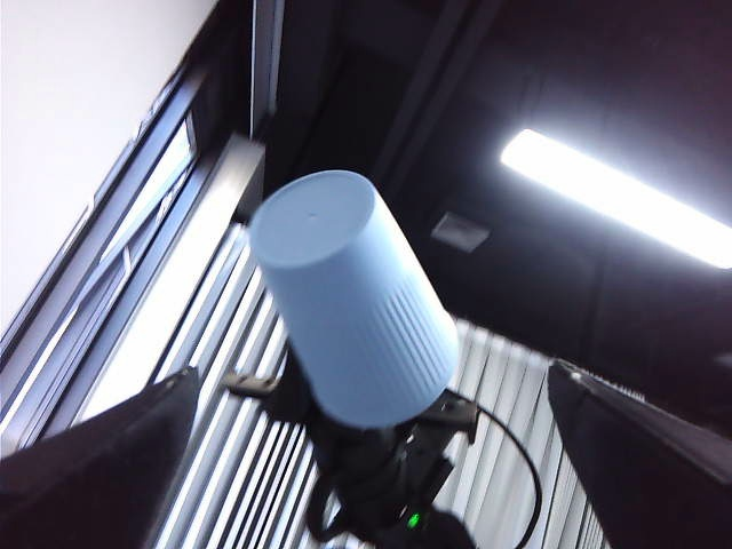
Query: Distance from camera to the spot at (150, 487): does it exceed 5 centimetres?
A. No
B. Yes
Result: B
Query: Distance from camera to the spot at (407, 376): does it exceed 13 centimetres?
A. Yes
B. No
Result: A
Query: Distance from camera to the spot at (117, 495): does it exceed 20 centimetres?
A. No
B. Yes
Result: A
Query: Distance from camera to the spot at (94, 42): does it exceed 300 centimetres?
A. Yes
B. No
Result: B
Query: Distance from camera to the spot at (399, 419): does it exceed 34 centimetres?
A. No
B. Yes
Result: A
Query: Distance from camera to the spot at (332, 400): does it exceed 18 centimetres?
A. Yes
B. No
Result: A
